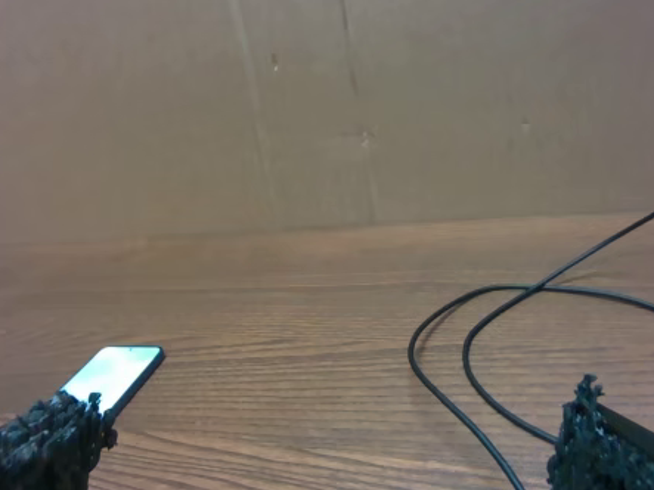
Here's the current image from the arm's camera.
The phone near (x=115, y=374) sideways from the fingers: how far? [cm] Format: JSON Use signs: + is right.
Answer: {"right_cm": -20.0}
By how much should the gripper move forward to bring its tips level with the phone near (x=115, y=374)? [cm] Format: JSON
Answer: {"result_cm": 27.4}
